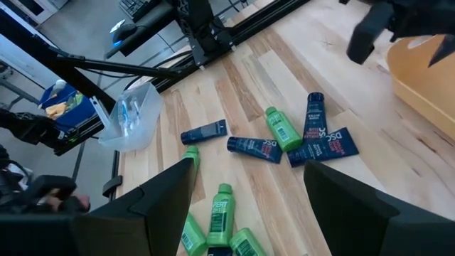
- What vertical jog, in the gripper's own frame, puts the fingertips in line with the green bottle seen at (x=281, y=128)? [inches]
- In the gripper's frame, the vertical correction needed to align with the green bottle seen at (x=281, y=128) is 3.4 in down.
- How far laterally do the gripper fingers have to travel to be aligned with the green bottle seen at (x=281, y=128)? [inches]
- 3.3 in right.
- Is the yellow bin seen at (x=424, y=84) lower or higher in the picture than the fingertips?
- In the picture, the yellow bin seen at (x=424, y=84) appears higher than the fingertips.
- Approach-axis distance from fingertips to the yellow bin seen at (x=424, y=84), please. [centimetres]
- The yellow bin seen at (x=424, y=84) is 26.8 cm ahead.
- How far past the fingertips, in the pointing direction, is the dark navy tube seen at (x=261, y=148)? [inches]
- It's 11.1 in.
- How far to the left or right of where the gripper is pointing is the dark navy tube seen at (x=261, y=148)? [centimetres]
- I'd say 4.9 cm right.
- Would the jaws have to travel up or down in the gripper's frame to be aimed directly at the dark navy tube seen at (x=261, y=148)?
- For pointing at the dark navy tube seen at (x=261, y=148), the required vertical shift in gripper coordinates is down.
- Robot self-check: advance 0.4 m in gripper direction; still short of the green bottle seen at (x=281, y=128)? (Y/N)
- N
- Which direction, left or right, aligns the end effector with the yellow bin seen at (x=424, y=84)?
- For the yellow bin seen at (x=424, y=84), it's right.
